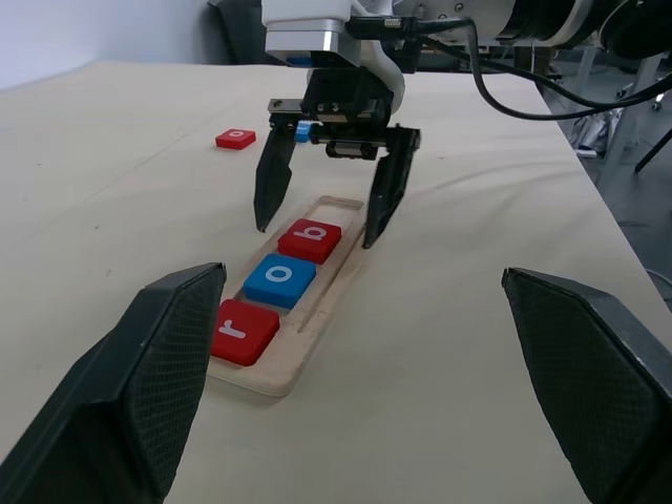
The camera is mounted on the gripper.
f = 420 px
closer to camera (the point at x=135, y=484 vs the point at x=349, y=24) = point at x=135, y=484
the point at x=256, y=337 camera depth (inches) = 7.7
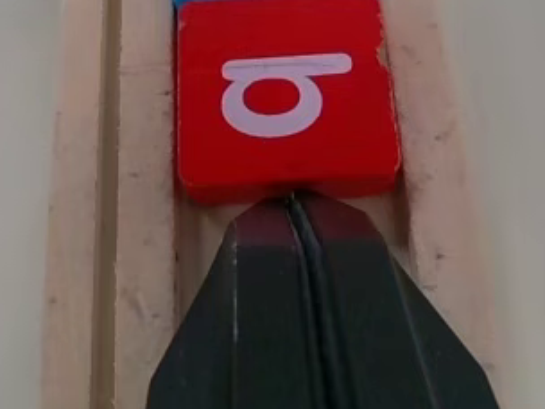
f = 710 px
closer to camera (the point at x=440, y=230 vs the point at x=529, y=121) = point at x=440, y=230
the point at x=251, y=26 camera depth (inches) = 3.9
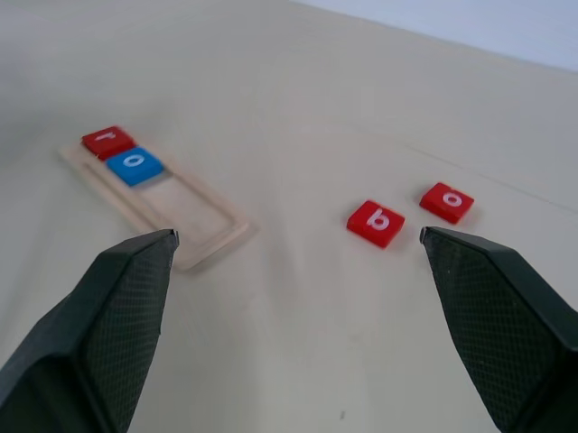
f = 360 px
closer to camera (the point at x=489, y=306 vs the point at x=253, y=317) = point at x=489, y=306
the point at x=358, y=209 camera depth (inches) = 10.2
